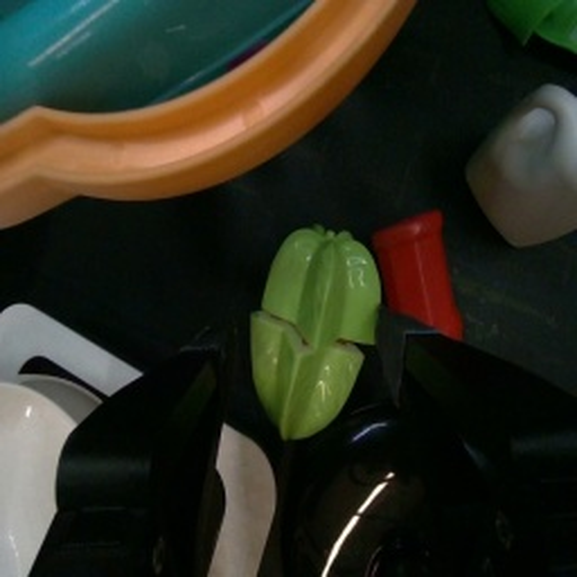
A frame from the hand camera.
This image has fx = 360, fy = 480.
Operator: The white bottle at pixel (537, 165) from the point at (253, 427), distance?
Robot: 142 mm
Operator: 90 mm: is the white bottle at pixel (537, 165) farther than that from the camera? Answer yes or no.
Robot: yes
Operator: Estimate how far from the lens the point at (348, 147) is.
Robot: 172 mm
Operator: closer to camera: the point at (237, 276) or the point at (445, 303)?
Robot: the point at (445, 303)
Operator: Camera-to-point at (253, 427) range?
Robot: 174 mm
